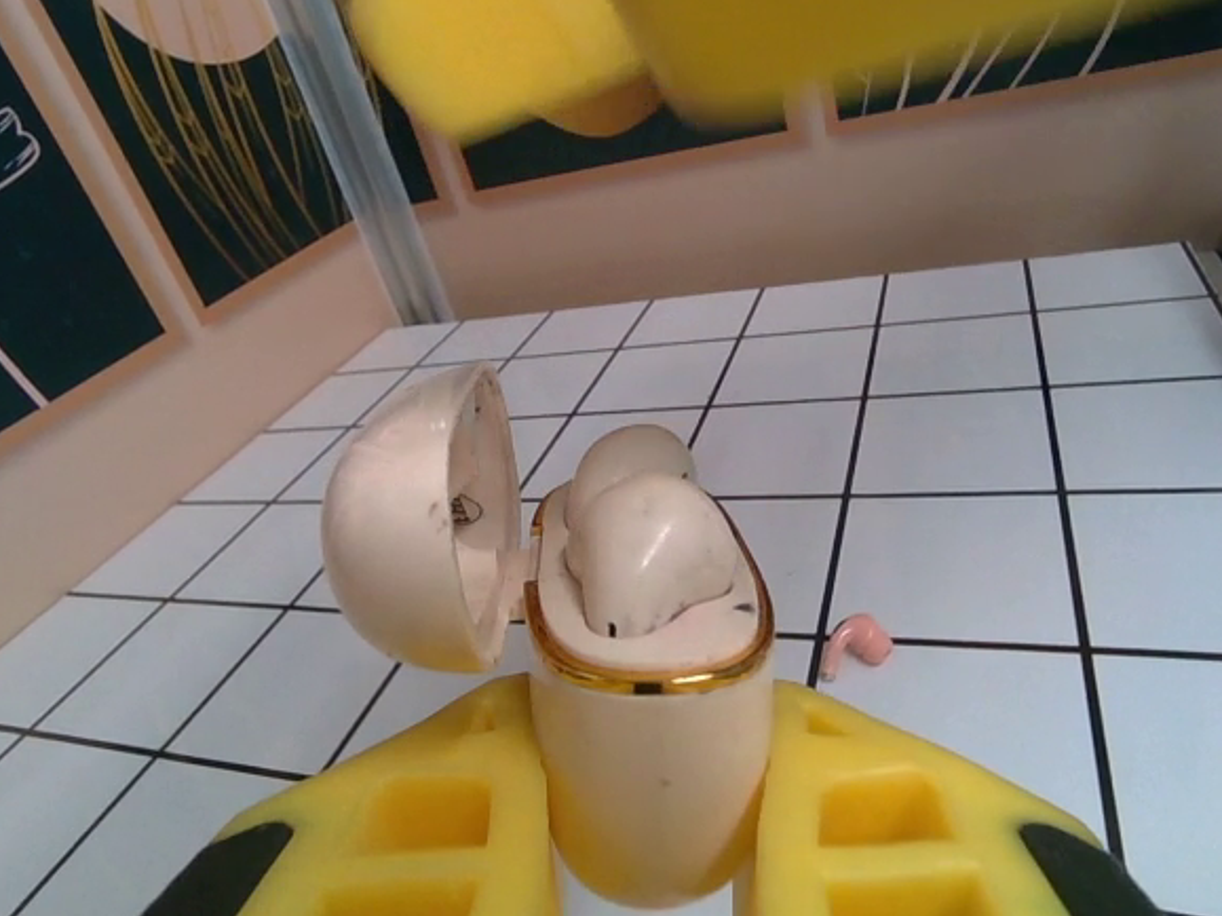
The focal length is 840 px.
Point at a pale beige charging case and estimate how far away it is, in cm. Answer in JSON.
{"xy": [653, 722], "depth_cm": 6.5}
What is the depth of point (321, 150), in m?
0.796
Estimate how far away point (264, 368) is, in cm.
71.9
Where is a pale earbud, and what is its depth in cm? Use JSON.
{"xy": [653, 551], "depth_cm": 6.9}
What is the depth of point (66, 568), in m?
0.555
